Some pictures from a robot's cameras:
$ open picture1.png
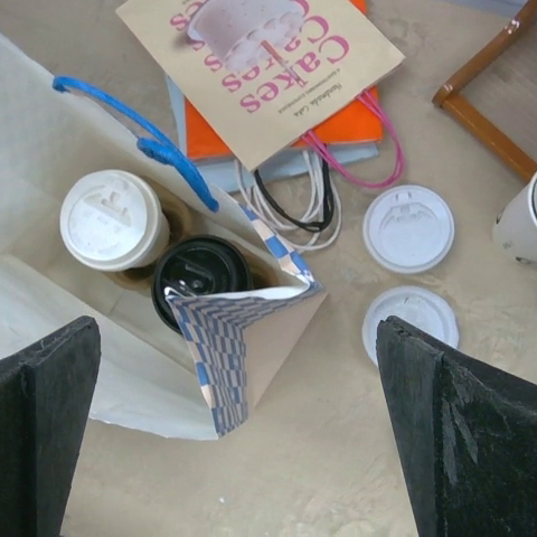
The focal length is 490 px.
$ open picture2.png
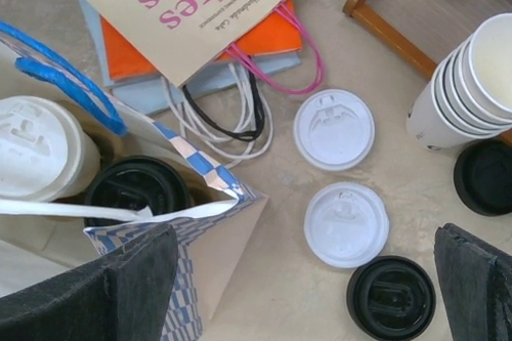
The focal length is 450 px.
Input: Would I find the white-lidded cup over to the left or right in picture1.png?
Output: left
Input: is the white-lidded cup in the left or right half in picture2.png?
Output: left
